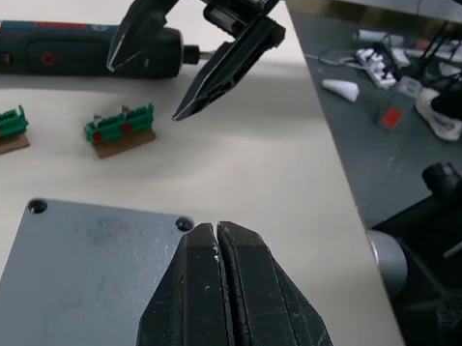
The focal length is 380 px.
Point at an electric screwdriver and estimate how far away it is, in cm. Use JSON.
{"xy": [54, 50], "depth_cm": 26.4}
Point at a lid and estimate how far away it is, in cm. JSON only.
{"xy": [77, 303], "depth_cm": 13.3}
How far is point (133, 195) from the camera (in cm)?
23.2
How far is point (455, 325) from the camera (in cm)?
26.3
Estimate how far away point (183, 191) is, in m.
0.240
